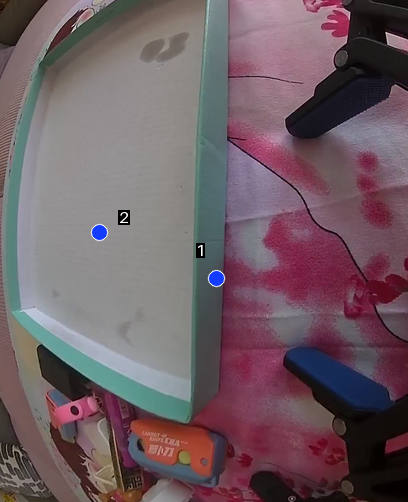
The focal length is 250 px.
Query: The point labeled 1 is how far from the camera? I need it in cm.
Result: 11.1 cm
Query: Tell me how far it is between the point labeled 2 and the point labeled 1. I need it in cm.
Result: 9.6 cm
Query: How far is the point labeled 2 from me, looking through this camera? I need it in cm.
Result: 16.3 cm
